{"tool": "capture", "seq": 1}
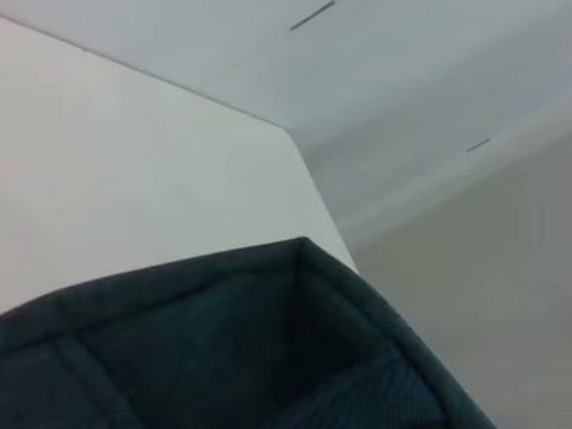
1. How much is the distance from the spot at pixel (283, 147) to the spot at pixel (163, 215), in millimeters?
~341 millimetres
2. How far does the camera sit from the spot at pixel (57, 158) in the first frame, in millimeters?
~519 millimetres
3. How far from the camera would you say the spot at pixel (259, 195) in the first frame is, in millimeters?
~787 millimetres
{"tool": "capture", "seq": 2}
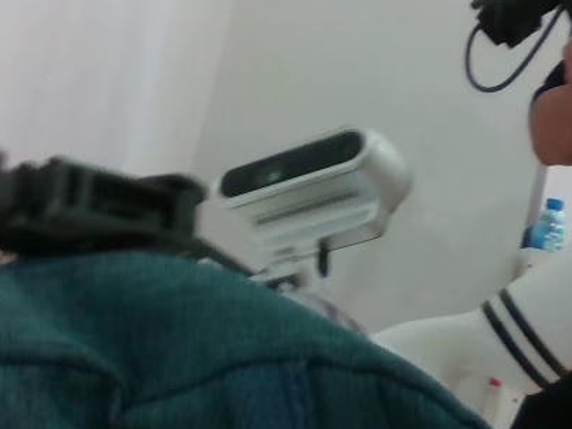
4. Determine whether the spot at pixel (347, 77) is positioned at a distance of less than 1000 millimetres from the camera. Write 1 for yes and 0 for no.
0
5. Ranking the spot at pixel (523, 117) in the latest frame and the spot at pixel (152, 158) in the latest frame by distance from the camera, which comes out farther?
the spot at pixel (523, 117) in the latest frame
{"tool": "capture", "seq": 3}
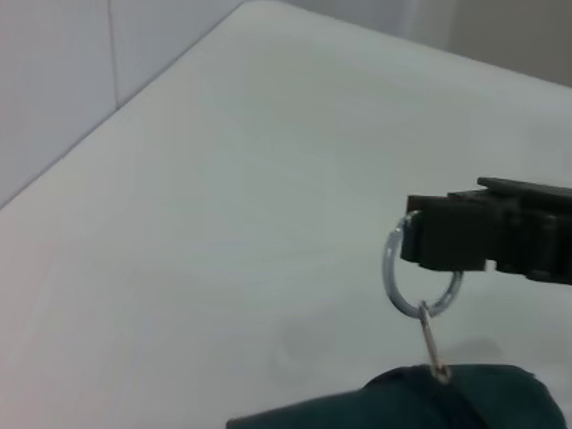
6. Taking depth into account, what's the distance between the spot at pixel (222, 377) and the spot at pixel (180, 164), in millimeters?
~190 millimetres
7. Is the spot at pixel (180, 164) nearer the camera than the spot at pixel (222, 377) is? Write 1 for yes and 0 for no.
0
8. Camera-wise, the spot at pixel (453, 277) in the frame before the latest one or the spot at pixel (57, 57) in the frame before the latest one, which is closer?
the spot at pixel (57, 57) in the frame before the latest one
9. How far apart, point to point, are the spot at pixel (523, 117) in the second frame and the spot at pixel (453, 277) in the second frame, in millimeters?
~324 millimetres
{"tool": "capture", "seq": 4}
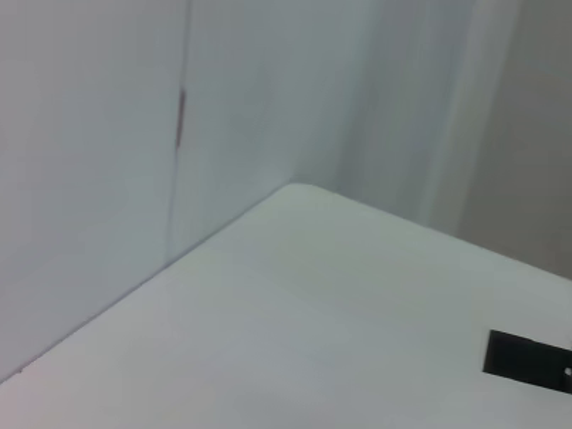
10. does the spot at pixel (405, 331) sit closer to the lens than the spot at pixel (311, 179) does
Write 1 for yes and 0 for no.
1
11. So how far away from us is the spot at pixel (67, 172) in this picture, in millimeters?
~513 millimetres
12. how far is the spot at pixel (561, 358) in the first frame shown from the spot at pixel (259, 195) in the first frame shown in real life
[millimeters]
~994 millimetres
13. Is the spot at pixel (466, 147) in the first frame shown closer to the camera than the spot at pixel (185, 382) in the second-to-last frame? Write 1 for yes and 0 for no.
0
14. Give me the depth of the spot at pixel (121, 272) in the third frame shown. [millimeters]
~534 millimetres
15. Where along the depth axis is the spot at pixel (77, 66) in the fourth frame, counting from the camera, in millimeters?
~482 millimetres
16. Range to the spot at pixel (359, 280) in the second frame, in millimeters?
~1563 millimetres
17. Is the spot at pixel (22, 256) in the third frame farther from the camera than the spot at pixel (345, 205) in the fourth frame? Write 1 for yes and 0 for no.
0
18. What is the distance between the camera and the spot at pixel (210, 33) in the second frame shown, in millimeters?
~1495 millimetres
